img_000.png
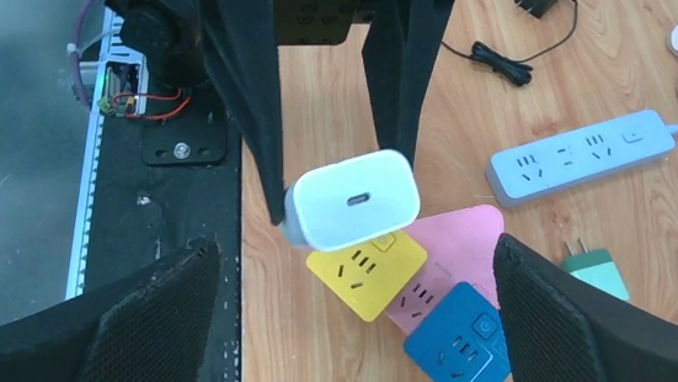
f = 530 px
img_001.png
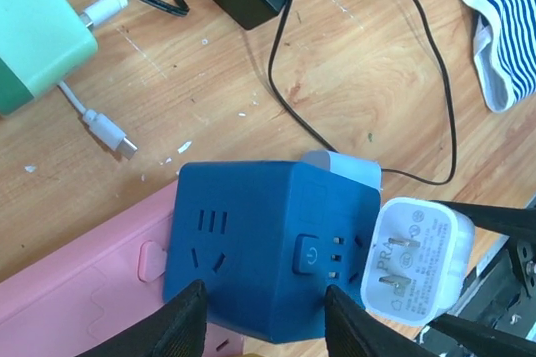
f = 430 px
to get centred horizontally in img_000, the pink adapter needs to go left.
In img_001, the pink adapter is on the left.
